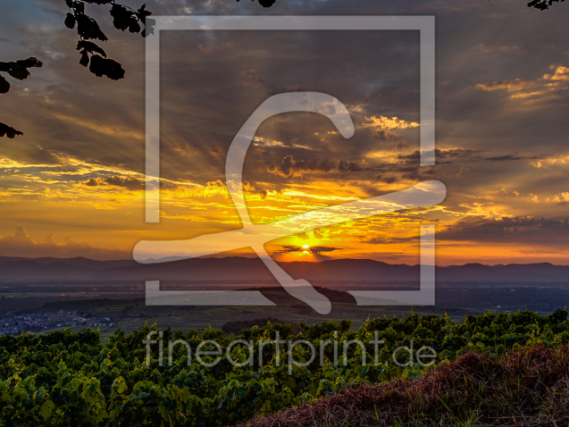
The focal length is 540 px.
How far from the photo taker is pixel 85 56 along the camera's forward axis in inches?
109

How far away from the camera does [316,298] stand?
907cm

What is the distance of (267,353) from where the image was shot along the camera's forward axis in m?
8.47

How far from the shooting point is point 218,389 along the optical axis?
6551mm

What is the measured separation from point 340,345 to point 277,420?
3346 mm

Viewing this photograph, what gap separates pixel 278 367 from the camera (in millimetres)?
7305

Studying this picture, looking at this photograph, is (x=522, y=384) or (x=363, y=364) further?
(x=363, y=364)

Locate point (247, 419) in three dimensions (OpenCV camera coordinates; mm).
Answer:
(-405, 2294, 6093)

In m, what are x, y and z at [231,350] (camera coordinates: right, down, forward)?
(-0.80, 2.09, 8.29)

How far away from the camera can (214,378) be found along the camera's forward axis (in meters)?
7.18

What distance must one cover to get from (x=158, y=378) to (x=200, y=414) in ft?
3.53

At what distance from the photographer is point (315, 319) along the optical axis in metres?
10.5

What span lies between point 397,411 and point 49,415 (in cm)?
368

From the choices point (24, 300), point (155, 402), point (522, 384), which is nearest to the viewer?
point (522, 384)

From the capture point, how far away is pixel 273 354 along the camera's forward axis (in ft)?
27.6

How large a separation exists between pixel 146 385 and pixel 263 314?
5.62 metres

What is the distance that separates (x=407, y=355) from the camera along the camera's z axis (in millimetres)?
7719

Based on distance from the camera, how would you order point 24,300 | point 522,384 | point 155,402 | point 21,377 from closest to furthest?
point 522,384 → point 155,402 → point 21,377 → point 24,300

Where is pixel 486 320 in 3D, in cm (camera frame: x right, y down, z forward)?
(347, 183, 928)

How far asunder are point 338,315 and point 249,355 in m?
4.07

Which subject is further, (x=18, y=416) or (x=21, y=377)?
(x=21, y=377)

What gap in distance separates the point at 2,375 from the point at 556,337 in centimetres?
732

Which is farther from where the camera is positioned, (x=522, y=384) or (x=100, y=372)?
(x=100, y=372)
